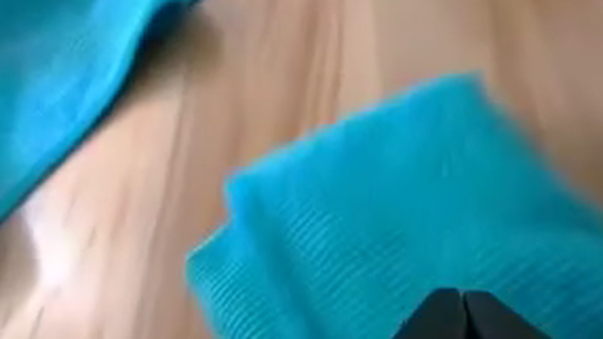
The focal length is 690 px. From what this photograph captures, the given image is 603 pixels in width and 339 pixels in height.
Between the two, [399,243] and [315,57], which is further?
[315,57]

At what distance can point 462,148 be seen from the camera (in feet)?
0.535

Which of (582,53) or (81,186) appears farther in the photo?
(81,186)

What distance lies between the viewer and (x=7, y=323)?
0.229 metres

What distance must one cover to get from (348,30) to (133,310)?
11.8cm

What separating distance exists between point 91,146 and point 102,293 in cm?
7.2

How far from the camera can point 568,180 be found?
166 millimetres

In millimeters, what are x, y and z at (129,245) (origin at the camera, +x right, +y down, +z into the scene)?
(-53, 24, 226)

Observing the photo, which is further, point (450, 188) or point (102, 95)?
point (102, 95)

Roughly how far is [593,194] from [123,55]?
19.2 cm

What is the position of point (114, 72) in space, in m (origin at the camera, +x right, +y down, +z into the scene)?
(-0.070, -0.037, 0.280)

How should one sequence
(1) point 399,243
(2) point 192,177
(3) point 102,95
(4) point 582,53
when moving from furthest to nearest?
(3) point 102,95
(2) point 192,177
(4) point 582,53
(1) point 399,243

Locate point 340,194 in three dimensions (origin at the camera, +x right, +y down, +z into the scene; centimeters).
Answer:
(1.0, 0.6, 16.8)

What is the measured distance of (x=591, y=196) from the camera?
0.160 metres

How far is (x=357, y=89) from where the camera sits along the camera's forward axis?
224 mm

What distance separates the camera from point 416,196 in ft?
0.529

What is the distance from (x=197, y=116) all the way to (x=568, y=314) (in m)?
0.158

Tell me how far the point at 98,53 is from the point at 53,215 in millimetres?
78

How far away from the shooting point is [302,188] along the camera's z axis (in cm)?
17.2

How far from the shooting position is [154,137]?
0.256 meters

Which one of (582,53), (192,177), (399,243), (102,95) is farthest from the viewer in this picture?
(102,95)

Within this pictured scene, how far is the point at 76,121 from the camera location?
0.913 ft

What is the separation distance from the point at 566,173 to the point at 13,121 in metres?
0.222
